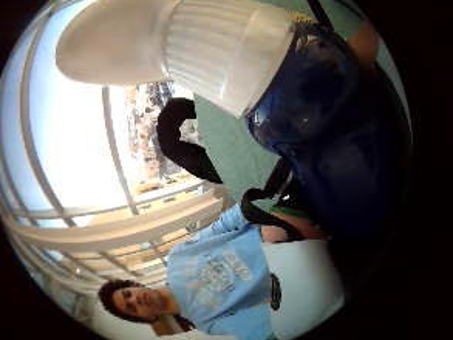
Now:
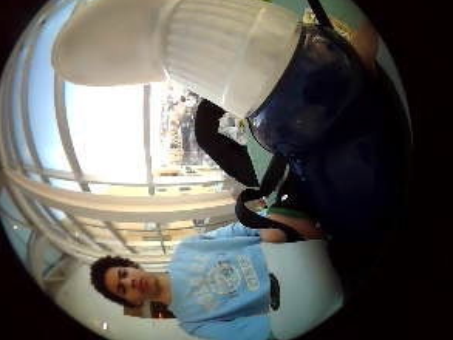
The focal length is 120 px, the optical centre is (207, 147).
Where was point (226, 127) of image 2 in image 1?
[187, 134]
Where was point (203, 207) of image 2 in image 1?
[190, 214]
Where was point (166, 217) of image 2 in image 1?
[157, 232]
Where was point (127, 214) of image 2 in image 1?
[118, 238]
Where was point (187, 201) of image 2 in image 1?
[174, 211]
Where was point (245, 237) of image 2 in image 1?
[226, 233]
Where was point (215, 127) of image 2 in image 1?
[178, 135]
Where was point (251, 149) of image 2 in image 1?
[209, 151]
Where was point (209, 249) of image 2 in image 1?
[196, 252]
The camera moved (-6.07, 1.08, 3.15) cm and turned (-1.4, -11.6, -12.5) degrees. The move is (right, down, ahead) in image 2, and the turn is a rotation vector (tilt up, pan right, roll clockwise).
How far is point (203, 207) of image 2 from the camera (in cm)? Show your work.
Same point in image 1: (190, 214)
Lens distortion: too large to triangulate
Estimated depth ≈ 136.7 cm
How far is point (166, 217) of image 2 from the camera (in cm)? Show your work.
Same point in image 1: (157, 232)
Lens distortion: too large to triangulate
Estimated depth ≈ 122.5 cm
